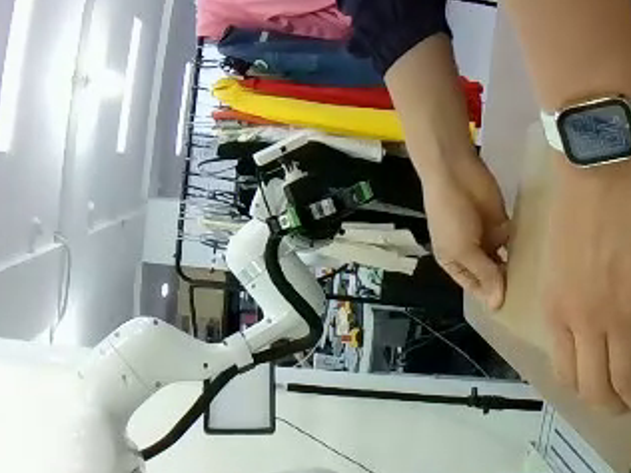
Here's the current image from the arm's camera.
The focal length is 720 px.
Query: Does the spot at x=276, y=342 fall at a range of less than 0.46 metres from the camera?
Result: nope
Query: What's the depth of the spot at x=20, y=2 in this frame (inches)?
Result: The camera is 128.1 inches from the spot at x=20, y=2.
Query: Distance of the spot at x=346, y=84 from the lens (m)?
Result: The camera is 2.060 metres from the spot at x=346, y=84.
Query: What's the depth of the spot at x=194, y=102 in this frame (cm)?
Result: About 718.3 centimetres from the camera.
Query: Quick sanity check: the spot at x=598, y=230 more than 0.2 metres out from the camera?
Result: yep
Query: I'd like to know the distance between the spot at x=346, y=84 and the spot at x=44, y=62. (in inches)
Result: I get 93.3 inches.
